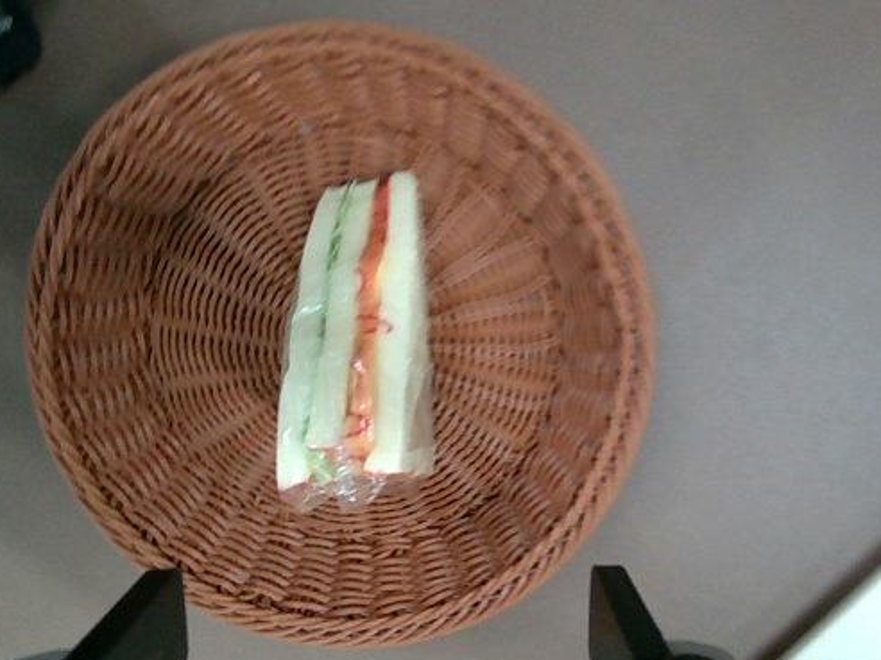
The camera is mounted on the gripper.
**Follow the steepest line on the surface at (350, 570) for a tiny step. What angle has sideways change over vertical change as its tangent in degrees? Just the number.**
31

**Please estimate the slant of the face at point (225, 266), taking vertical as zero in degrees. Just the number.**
77

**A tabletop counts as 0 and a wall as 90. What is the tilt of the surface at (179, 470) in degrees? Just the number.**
57

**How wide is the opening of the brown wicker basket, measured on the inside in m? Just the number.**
0.27

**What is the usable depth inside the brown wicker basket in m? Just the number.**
0.05

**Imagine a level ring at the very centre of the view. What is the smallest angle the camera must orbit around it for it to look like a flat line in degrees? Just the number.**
80

